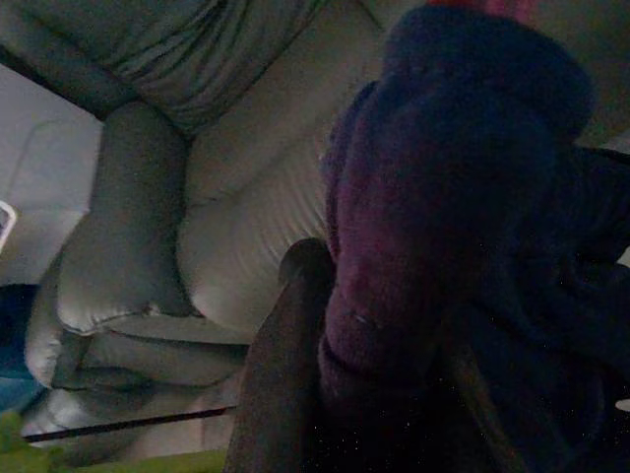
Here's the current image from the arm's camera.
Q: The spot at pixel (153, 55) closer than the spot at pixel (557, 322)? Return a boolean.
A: false
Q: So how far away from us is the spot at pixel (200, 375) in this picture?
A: approx. 97.9 cm
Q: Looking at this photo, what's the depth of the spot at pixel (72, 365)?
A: approx. 77.5 cm
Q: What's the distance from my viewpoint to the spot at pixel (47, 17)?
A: approx. 81.1 cm
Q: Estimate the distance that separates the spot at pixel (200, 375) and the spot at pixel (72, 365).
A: approx. 29.5 cm
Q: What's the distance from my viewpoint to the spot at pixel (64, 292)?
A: approx. 71.2 cm
